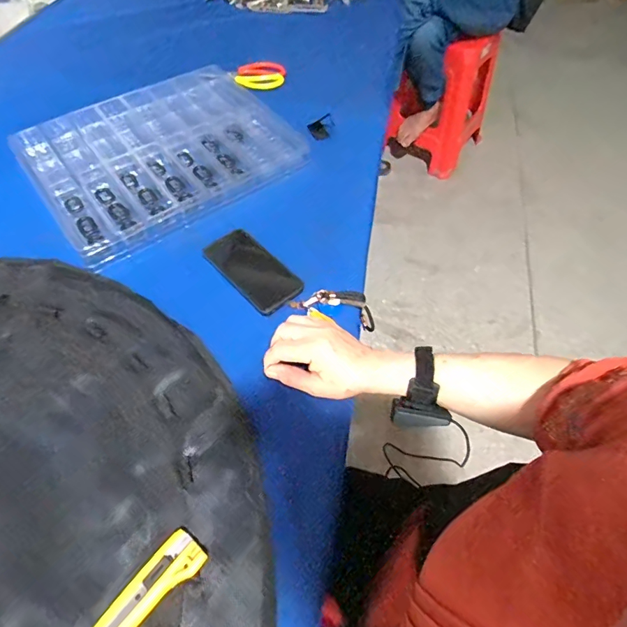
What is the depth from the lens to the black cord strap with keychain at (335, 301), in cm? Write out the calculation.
Edge pixels: (290, 302), (375, 329)
Real size across the view ~ 12.6 cm
Apparent size = sqrt((375 - 290)**2 + (329 - 302)**2) = 89 px
Focal length ~ 420 px
Distance = focal length * real size / apparent size = 420 * 12.6 / 89 = 59.5 cm
